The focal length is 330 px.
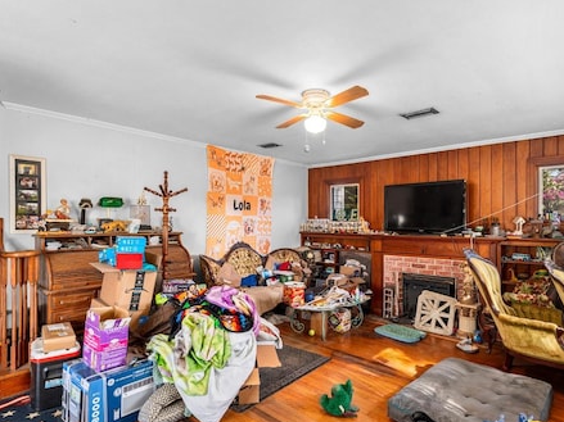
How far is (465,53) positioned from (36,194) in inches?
159

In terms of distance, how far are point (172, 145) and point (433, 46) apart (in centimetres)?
353

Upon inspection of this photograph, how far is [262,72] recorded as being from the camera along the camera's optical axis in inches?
98.6

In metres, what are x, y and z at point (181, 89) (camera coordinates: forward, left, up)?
(2.90, 0.84, 1.03)

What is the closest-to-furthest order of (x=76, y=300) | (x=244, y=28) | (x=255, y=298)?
1. (x=244, y=28)
2. (x=76, y=300)
3. (x=255, y=298)

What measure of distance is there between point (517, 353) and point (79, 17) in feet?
13.4

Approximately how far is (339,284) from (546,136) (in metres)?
3.17

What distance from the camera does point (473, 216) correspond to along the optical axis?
4.53m

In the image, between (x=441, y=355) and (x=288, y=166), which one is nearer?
(x=441, y=355)

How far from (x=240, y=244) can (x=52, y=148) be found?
267cm

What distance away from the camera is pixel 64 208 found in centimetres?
354

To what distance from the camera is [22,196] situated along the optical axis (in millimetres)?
3454

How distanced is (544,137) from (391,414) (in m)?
3.83

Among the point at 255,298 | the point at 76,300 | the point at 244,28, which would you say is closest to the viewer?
the point at 244,28

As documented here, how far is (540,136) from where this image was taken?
403cm

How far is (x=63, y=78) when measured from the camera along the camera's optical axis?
2.75 meters

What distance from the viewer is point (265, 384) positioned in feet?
9.43

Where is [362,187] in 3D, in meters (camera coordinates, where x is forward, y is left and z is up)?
(5.74, -1.42, 0.39)

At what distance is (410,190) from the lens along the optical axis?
4991 millimetres

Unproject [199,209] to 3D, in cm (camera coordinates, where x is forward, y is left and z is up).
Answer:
(487, 117, 1)

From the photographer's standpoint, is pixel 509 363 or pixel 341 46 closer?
pixel 341 46

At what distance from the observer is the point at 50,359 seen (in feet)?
8.38

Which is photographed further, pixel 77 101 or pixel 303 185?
pixel 303 185
